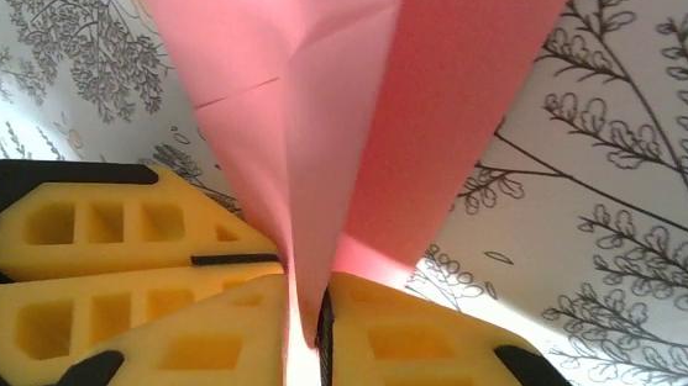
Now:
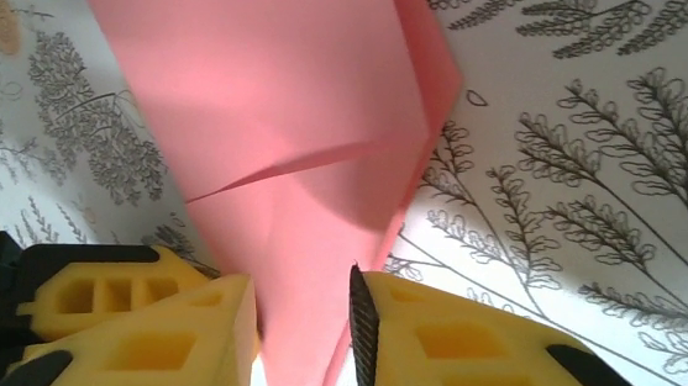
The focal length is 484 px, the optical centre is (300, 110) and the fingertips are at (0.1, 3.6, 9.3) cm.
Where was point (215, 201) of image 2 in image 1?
[227, 108]
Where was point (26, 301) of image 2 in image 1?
out of view
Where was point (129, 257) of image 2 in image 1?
[119, 177]
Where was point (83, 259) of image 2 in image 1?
[59, 179]
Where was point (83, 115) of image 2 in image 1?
[63, 11]
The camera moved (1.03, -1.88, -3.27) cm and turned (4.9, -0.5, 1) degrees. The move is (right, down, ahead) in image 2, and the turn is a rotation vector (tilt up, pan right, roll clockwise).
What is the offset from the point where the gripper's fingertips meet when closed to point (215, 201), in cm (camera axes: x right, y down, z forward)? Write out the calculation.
Same point in image 1: (227, 108)
Lens distortion: small
Corrected for the turn = (227, 108) rotated by (-4.9, 0.5, -1) degrees = (231, 151)
Parallax in y = 151 - 201 = -50 px
Pixels from centre = 151 - 110 = 41 px
Depth = (focal length * move down - pixels from centre * move ahead) / parallax = (484 * (-1.88) - 41 * (-3.27)) / (-50) = (-909.92 - (-134.07)) / (-50) = -775.85 / (-50) = 15.5 cm
Right of the camera = (x - centre x) * depth / focal length = (215 - 300) * 15.5 / 484 = -2.7 cm
Down from the camera = (y - centre y) * depth / focal length = (201 - 110) * 15.5 / 484 = 2.9 cm
From the fingertips = (right, down, depth) - fingertips = (-2.7, 2.9, 15.5) - (0.1, 3.6, 9.3) = (-2.8, -0.7, 6.2) cm
If I closed now, would that point be between the fingertips? no
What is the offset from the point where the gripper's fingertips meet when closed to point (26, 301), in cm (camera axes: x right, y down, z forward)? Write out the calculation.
Same point in image 1: out of view, so can't triangulate
Estimated depth ≈ 13.0 cm
Right of the camera ≈ -7.5 cm
Down from the camera ≈ 5.2 cm
From the fingertips = (right, down, depth) - fingertips = (-7.5, 5.2, 13.0) - (0.1, 3.6, 9.3) = (-7.6, 1.6, 3.7) cm
If I closed now, would that point be between the fingertips? no
